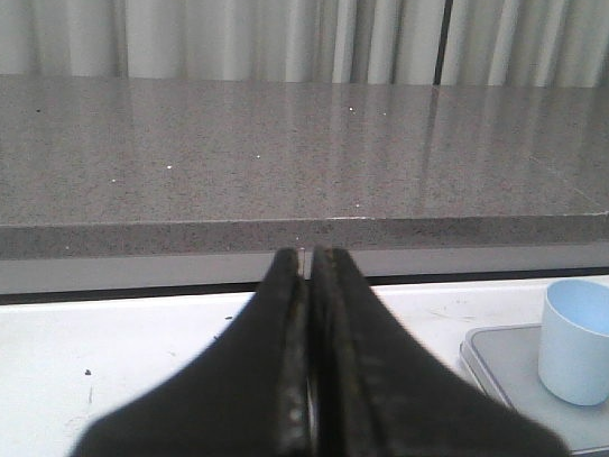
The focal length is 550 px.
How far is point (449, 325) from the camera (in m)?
0.612
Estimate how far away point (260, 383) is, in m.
0.069
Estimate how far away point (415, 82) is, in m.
1.253
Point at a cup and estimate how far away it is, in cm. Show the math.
Location: (589, 340)
Edges: (569, 402), (602, 285)
Size in pixels = √((602 - 569)² + (402 - 285)²) = 122 px
True size ≈ 10.2 cm
Depth = focal length · true size / size in pixels = 550 · 10.2 / 122 = 46.0 cm
